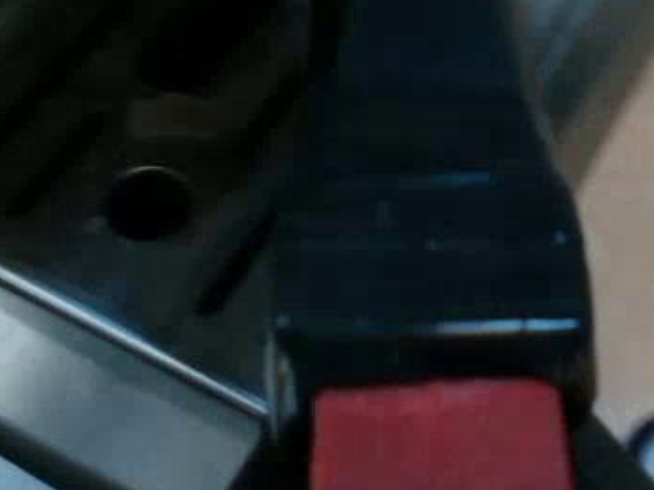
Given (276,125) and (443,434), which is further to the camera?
(276,125)

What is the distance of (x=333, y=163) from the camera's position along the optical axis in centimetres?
10.1

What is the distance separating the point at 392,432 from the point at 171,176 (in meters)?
0.17

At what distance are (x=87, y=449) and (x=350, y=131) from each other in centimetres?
13.4

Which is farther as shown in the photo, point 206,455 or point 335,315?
point 206,455

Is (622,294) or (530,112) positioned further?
(622,294)

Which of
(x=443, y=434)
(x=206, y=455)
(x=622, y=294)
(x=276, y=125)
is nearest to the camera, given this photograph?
(x=443, y=434)

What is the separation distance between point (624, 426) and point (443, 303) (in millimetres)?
200

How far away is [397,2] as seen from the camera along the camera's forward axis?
11.6cm

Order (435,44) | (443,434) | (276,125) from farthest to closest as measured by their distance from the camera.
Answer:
(276,125), (435,44), (443,434)

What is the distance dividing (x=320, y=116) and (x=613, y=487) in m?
0.04

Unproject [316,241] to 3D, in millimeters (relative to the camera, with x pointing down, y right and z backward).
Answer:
(0, -1, -95)

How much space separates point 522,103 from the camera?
106mm

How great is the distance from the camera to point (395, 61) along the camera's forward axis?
11.1cm

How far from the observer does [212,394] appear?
22.1cm

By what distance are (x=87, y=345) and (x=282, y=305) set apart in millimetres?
145

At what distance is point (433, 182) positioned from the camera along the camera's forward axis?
9.9cm

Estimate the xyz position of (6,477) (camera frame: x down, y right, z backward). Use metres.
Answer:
(0.043, -0.059, -0.217)

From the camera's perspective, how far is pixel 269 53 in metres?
0.27

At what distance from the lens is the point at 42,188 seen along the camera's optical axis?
247 mm

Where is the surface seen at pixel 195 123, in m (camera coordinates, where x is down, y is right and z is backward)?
(-0.027, -0.029, -0.257)

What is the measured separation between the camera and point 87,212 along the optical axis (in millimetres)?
244
